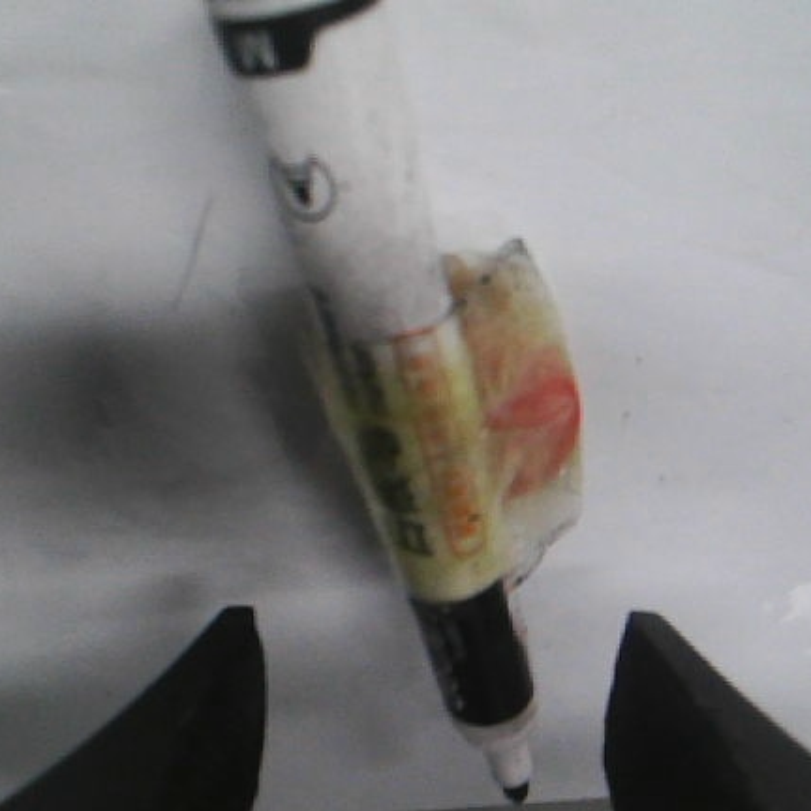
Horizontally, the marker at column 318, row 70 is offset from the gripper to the left.
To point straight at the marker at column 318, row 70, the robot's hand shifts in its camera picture up.
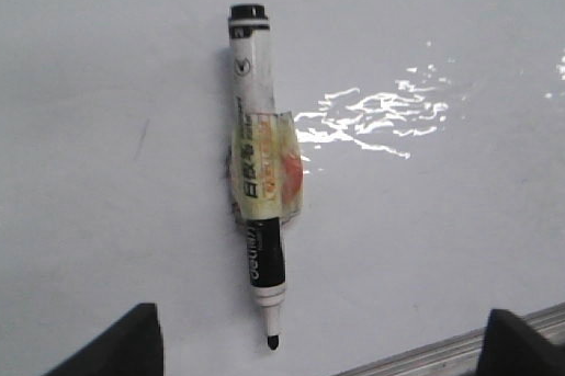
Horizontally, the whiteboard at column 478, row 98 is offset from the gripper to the right.
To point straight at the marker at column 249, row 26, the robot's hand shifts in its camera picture up.
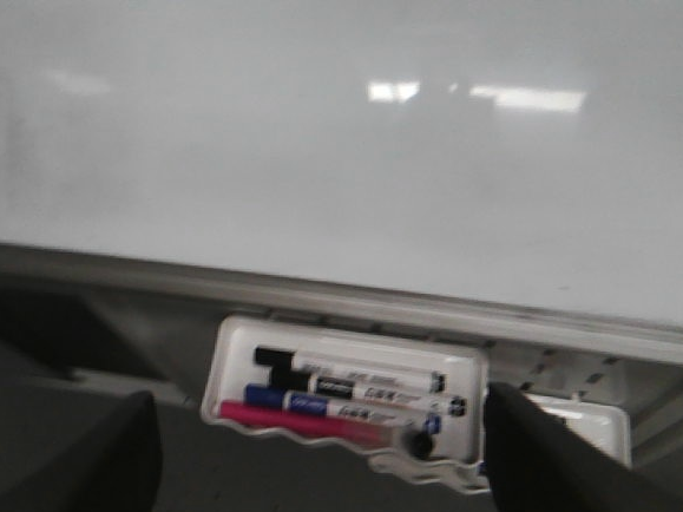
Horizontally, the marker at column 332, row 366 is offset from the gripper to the right.
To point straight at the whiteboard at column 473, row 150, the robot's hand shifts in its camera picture up.
